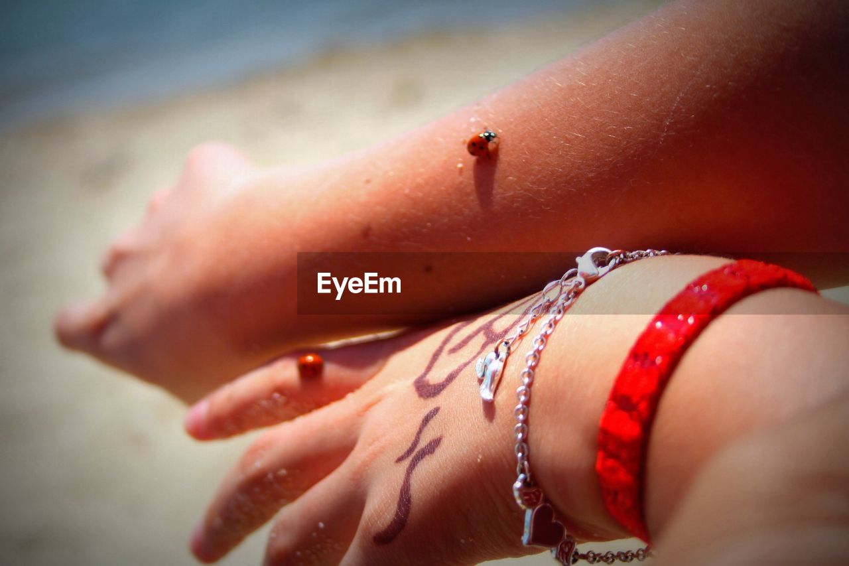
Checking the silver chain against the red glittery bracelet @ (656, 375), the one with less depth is the red glittery bracelet.
